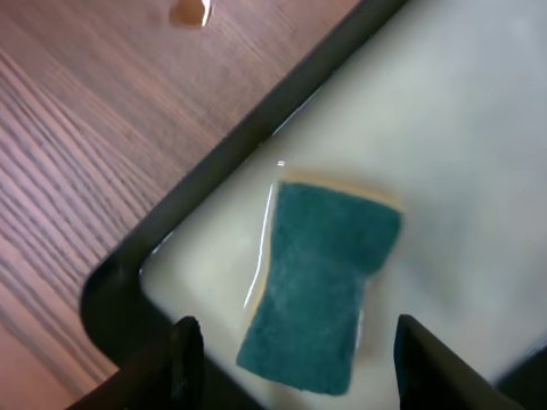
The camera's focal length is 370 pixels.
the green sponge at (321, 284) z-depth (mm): 155
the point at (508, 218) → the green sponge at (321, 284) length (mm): 97
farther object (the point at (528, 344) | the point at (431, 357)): point at (528, 344)
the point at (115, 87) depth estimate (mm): 180
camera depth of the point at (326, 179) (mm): 175
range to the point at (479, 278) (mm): 174
